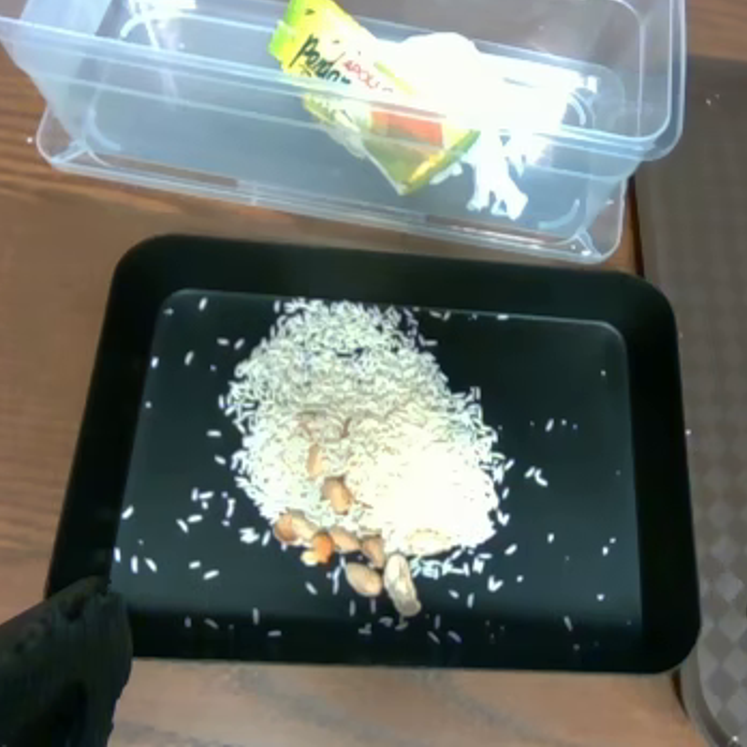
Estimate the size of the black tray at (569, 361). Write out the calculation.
True span ≈ 27.3 cm
Opposite edges: (80, 442), (685, 471)
Span in the image = sqrt((685 - 80)^2 + (471 - 442)^2) = 606 px
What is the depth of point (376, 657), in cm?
31.1
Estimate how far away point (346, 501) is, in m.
0.331
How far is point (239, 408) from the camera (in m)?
0.344
